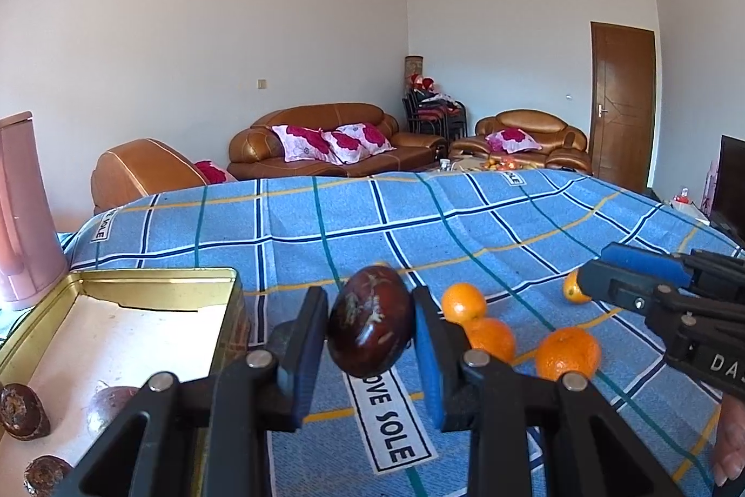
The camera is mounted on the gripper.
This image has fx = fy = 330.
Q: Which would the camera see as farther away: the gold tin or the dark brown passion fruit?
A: The gold tin
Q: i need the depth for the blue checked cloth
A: 16.6 inches
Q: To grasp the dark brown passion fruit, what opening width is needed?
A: 1.1 inches
